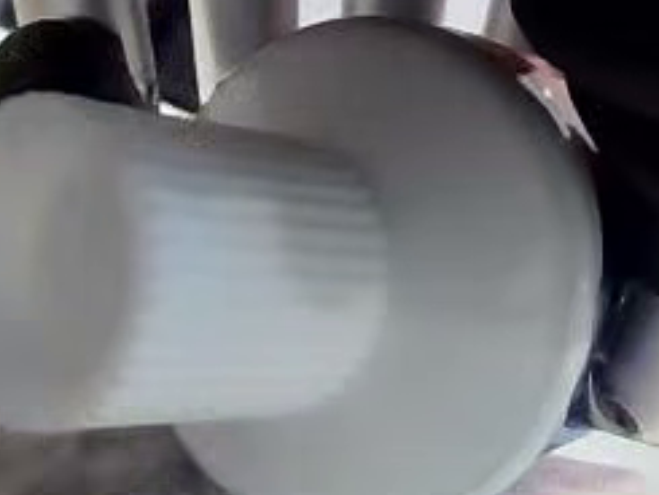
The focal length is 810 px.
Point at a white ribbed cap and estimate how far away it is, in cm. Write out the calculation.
Pixel: (165, 308)
Opposite edges: (156, 114), (156, 423)
Size in the image = 423 - 114 = 309 px
Actual size ≈ 2.5 cm
Distance = focal length · actual size / size in the image = 810 · 2.5 / 309 = 6.6 cm
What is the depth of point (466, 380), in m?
0.076
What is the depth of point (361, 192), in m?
0.078
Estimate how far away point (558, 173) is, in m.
0.074
